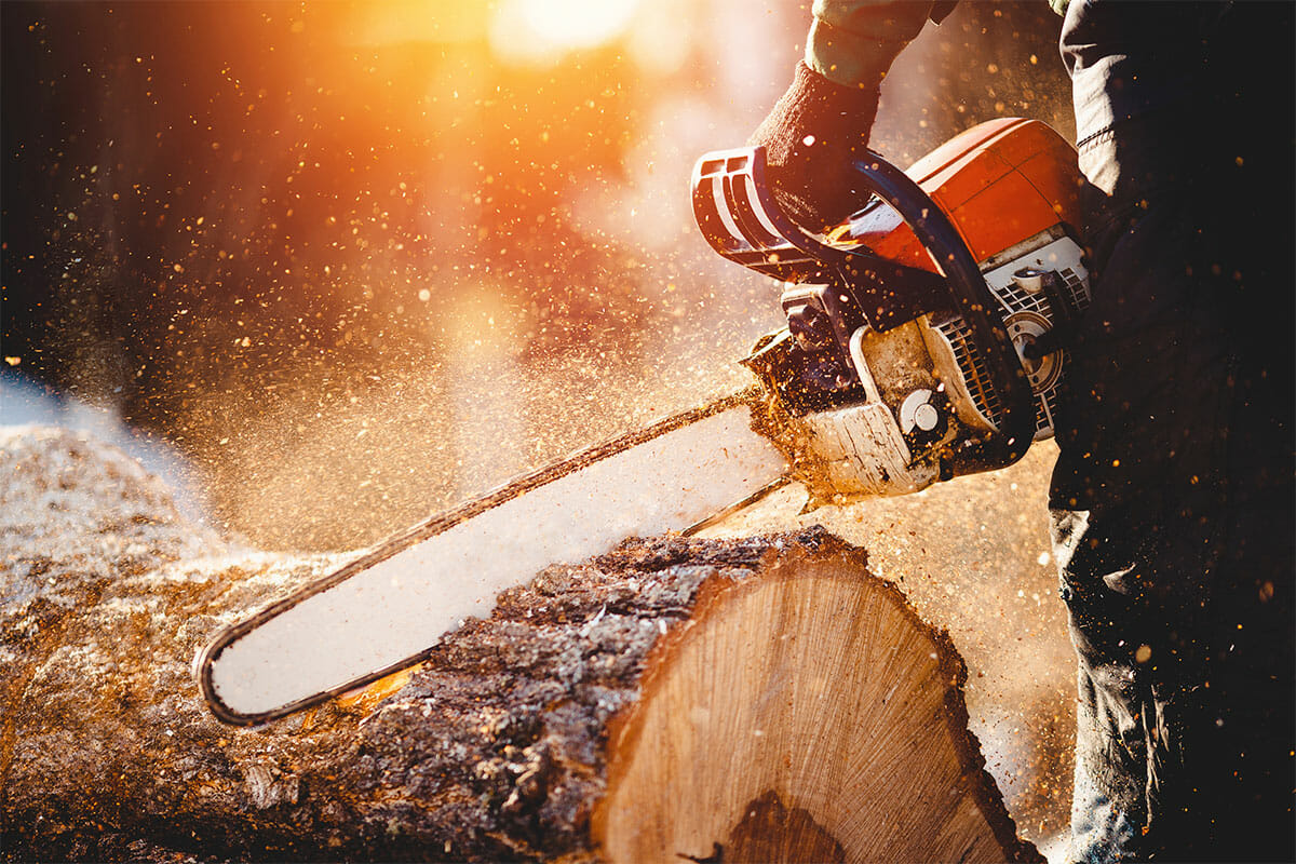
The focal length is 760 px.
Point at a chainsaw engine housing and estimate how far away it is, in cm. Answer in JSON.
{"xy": [903, 310], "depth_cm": 49.8}
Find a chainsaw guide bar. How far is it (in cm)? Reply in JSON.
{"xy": [486, 558], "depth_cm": 55.5}
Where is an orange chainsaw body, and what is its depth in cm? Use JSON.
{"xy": [983, 193], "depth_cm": 52.5}
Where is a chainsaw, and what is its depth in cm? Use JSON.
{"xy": [818, 409], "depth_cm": 54.5}
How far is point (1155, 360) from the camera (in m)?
0.475
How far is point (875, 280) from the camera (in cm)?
49.0
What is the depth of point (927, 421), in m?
0.509
